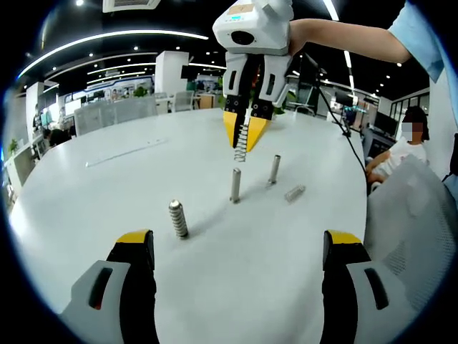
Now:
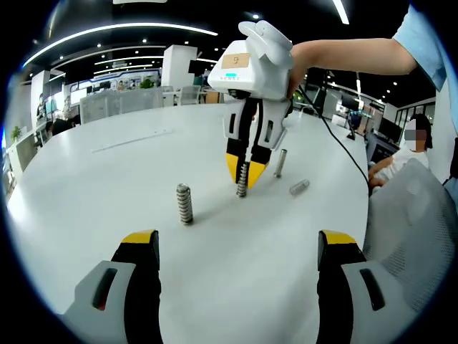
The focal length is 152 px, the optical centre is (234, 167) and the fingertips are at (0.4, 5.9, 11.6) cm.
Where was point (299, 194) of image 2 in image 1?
[295, 199]
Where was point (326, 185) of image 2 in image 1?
[323, 187]
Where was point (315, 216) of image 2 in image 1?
[313, 219]
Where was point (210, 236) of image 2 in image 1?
[206, 248]
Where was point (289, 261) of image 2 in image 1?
[287, 267]
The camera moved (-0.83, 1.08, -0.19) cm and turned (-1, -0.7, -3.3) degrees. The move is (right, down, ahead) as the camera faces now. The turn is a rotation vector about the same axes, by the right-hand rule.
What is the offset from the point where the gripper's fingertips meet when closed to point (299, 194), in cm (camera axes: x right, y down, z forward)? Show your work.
Same point in image 1: (295, 199)
Lens distortion: small
With the camera's turn undone = (295, 199) rotated by (1, 0.7, 3.3) degrees = (295, 200)
Parallax in y = 200 − 194 = 6 px, too small to triangulate
Estimated depth ≈ 25.9 cm
Right of the camera ≈ 12.0 cm
Down from the camera ≈ 4.9 cm
Offset = (right, down, depth) − fingertips = (12.0, 4.9, 25.9) − (0.4, 5.9, 11.6) = (11.6, -1.0, 14.3) cm
Between the fingers? no
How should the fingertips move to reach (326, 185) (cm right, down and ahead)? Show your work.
Same point in image 1: (323, 187)
Lens distortion: too large to triangulate
Estimated depth ≈ 29.3 cm
Right of the camera ≈ 20.5 cm
Down from the camera ≈ 4.1 cm
Offset = (right, down, depth) − fingertips = (20.5, 4.1, 29.3) − (0.4, 5.9, 11.6) = (20.1, -1.8, 17.7) cm
Between the fingers? no
